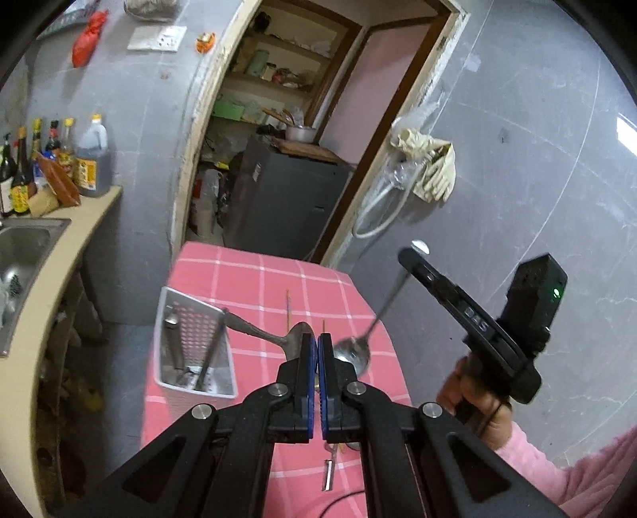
Q: What's the front-to-back distance from point (235, 252) to point (262, 221), relative to the camera?
a. 74.2 centimeters
b. 36.0 centimeters
A: a
Q: Is the camera closer to point (292, 280) than to point (187, 210)?
a. Yes
b. No
A: a
Q: In this picture, how far from the camera is point (286, 429)?
a. 6.5 centimeters
b. 11.2 centimeters
A: a
Q: Give me the depth of point (359, 200).
a. 61.4 centimeters
b. 37.3 centimeters
c. 101.0 centimeters
d. 166.3 centimeters
A: c
Q: How far off is point (230, 430) from whoever took this picture?
a. 6.1 centimeters
b. 1.5 centimeters
c. 12.4 centimeters
d. 3.0 centimeters
A: a
Q: Please estimate how far point (359, 200) lies from point (187, 210).
a. 39.6 centimeters
b. 71.0 centimeters
c. 127.2 centimeters
d. 22.1 centimeters
A: b
Q: Kindly provide the distance between point (262, 221) and point (235, 252).
a. 216.9 centimeters
b. 78.8 centimeters
c. 359.7 centimeters
d. 130.7 centimeters
A: b
